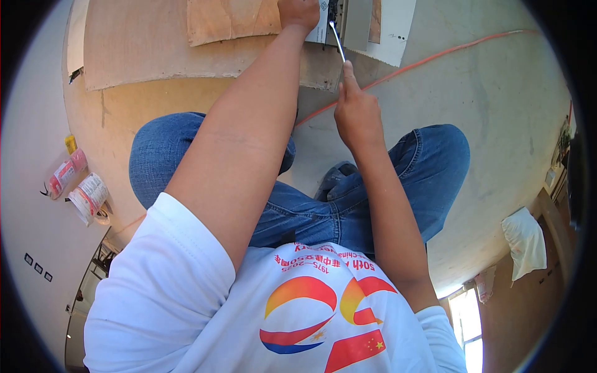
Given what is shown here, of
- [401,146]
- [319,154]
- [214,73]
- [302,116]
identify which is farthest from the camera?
[319,154]

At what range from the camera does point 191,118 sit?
0.635ft

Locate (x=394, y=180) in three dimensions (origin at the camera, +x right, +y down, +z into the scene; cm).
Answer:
(15.5, -0.4, 25.7)

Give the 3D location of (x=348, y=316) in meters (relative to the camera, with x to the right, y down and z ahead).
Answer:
(0.060, 0.139, 0.157)

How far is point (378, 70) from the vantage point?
0.43 m

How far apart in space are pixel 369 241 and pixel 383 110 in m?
0.40

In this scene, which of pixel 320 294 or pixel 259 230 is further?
pixel 259 230

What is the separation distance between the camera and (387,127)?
534 mm

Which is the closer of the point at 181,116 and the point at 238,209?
the point at 238,209

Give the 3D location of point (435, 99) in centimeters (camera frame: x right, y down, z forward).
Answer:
(46.0, -26.4, 43.8)

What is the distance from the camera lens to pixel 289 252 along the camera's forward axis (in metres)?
0.23

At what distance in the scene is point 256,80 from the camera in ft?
0.58

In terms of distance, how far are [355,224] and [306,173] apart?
38.7 centimetres

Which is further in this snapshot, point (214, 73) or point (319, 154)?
point (319, 154)

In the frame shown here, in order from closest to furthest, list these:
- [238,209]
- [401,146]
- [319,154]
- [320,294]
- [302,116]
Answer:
[238,209] < [320,294] < [401,146] < [302,116] < [319,154]

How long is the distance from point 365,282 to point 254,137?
0.698 feet

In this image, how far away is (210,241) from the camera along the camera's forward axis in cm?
11.2

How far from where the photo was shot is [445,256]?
1.05 m

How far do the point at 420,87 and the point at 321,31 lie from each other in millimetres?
369

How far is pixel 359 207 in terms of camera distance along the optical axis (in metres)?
0.34

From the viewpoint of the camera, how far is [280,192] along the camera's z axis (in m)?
0.31

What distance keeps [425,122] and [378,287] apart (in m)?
0.56

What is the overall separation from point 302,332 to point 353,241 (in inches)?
8.53
